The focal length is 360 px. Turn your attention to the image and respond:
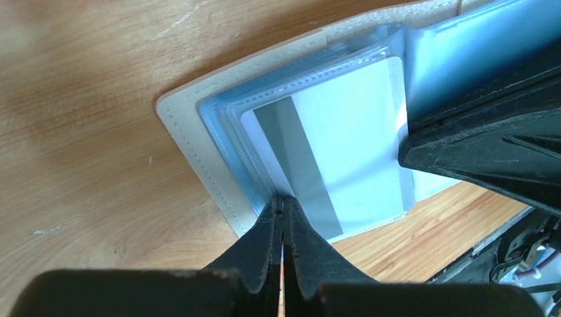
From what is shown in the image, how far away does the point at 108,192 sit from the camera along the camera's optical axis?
0.118m

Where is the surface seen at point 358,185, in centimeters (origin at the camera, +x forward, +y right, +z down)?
(14.4, 3.1, 1.1)

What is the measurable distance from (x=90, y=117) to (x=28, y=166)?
0.022m

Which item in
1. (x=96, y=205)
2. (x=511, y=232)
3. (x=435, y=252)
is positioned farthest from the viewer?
(x=511, y=232)

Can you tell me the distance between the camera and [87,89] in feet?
0.332

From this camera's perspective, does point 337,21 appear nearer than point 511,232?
Yes

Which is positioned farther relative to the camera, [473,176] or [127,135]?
[473,176]

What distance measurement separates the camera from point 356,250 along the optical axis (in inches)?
8.64

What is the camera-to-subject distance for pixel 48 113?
0.099m

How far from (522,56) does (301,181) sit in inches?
3.60

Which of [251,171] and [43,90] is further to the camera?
[251,171]

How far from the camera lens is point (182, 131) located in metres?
0.121

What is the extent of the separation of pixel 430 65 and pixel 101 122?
0.107 metres

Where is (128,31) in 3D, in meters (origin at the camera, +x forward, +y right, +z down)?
(0.100, -0.042, -0.035)

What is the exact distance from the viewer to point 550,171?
13.3 cm

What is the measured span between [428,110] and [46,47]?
0.123 m

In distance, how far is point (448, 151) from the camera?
5.13 inches

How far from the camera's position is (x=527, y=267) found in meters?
0.427

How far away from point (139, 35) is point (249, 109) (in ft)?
0.124

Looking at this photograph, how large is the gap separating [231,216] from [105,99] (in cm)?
6.7

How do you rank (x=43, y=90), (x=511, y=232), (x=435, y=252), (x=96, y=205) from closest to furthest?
1. (x=43, y=90)
2. (x=96, y=205)
3. (x=435, y=252)
4. (x=511, y=232)

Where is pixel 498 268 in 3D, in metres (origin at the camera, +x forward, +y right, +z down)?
(0.370, 0.227, 0.114)

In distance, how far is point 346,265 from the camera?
81 millimetres
